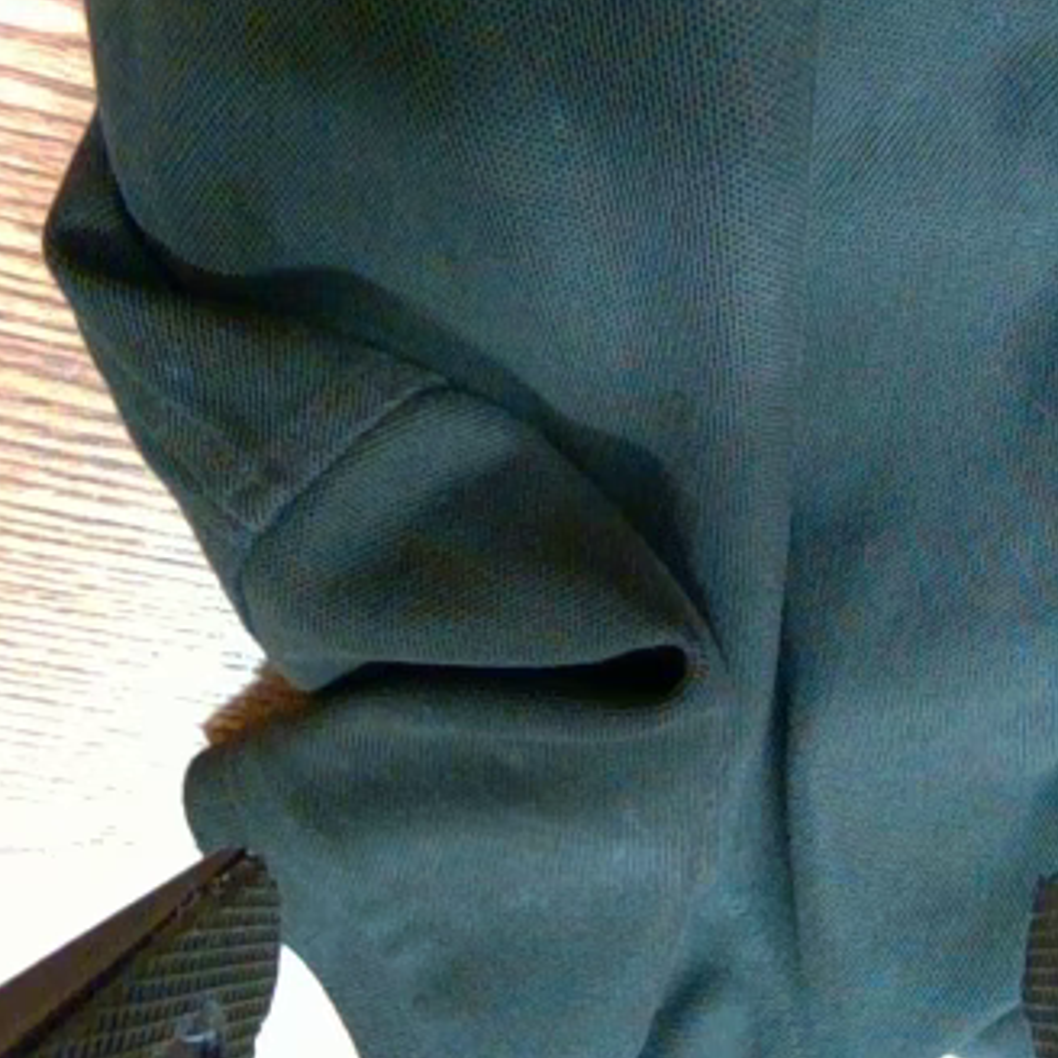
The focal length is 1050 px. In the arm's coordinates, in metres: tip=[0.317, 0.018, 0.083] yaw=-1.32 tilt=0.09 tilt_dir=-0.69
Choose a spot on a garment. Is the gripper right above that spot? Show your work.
Garment: at (904, 401)
Where the gripper would land: (618, 549)
Error right in the picture ≈ 0.048 m
Error up in the picture ≈ 0.021 m
Picture right, in the arm's axes = (cos(yaw), sin(yaw)) = (cos(-1.32), sin(-1.32)) = (0.248, -0.969)
Picture up, in the arm's axes = (-sin(yaw), cos(yaw)) = (0.969, 0.248)
Move = error right × picture right + error up × picture up = 0.048 × (0.248, -0.969) + 0.021 × (0.969, 0.248) = (0.032, -0.041) m
Target = tip + move = (0.317, 0.018) + (0.032, -0.041) = (0.349, -0.023) m
Distance to move = √(0.032² + (-0.041)²) = 0.052 m
Lined up (within 0.02 m)? 0.052 ≥ 0.02, so no
